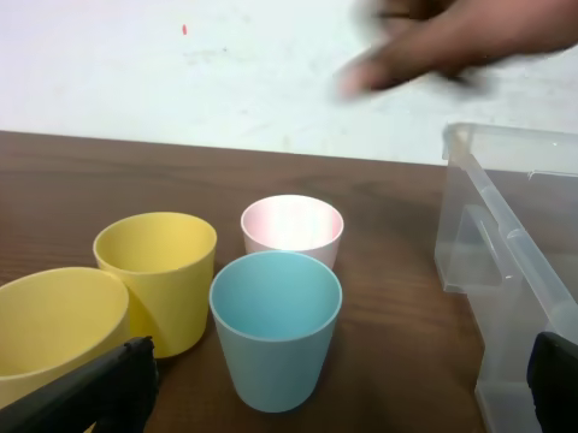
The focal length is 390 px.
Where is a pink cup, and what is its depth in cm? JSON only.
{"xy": [290, 223], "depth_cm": 36.8}
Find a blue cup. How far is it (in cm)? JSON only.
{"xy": [277, 292], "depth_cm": 27.7}
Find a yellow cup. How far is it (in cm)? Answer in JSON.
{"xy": [154, 248], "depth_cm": 30.8}
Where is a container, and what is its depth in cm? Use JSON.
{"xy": [577, 250], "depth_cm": 41.8}
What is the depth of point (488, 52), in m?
0.150
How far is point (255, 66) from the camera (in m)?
0.537
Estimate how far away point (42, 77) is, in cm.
55.2
